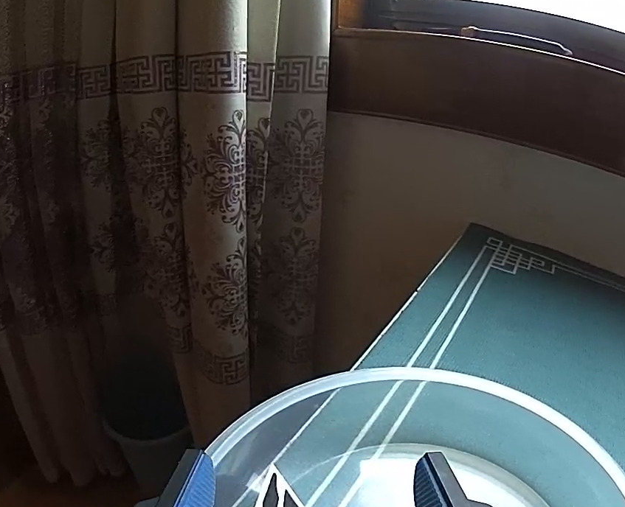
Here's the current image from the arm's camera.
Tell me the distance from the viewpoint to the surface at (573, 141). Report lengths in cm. 43.6
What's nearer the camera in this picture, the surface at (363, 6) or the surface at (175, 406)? surface at (363, 6)
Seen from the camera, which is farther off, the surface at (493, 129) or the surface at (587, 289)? surface at (493, 129)
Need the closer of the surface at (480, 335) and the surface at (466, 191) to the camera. surface at (480, 335)
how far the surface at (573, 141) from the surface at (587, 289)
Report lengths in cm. 16.4
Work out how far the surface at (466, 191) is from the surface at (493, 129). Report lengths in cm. 8.6
